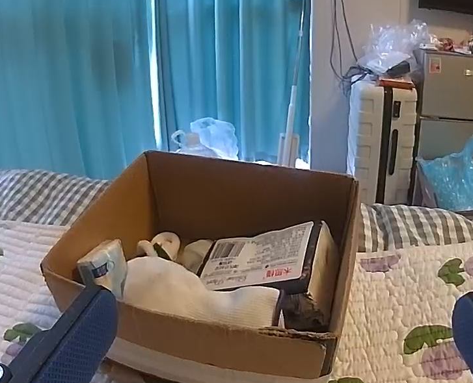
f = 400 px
### Is the distance from the camera to the small plush toy @ (162, 245) smaller than the distance from the camera to the small fridge @ (461, 108)? True or false?
true

### Can you tell how far the dark labelled packet @ (269, 258) is from the camera in centimeters? Answer in a sentence.
The depth is 32.1 centimeters.

### Guess how far the open cardboard box @ (224, 342) is from the lens. Measure in centimeters. Answer in a sentence.
The depth is 23.9 centimeters.

### For this photo, is the spot at (70, 332) or the tissue pack @ (103, 267) closer to the camera? Answer in a sentence.
The closer one is the spot at (70, 332).

### In this picture, how far from the camera is the spot at (64, 98) in centimeters? Tell me briefly.
154.8 centimeters or so.

### Estimate the camera's range to the suitcase @ (376, 134). Measure in centimeters. Answer in a sentence.
Its depth is about 167.6 centimeters.

